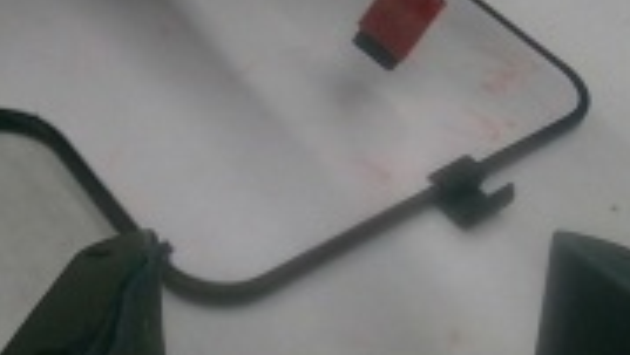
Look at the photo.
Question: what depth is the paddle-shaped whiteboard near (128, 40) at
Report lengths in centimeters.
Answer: ~23.0cm.

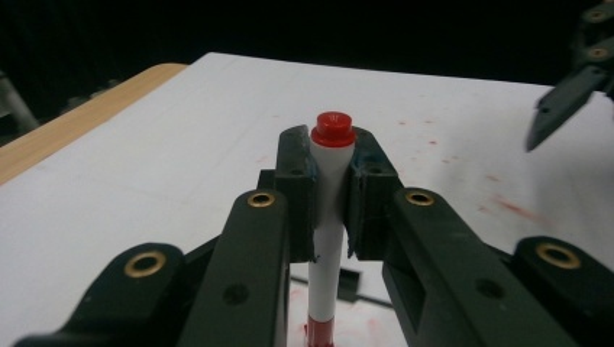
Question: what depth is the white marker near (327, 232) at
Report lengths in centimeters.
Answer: ~10.1cm.

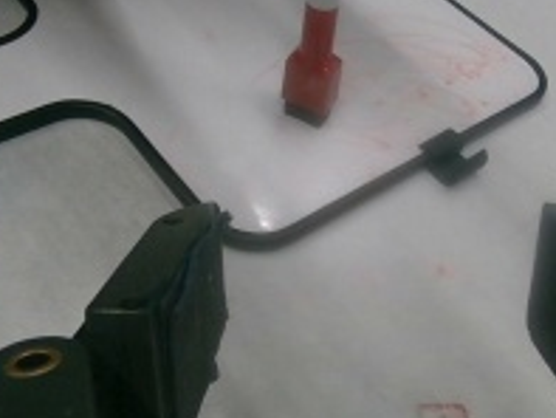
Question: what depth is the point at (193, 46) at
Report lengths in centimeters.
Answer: ~23.4cm.

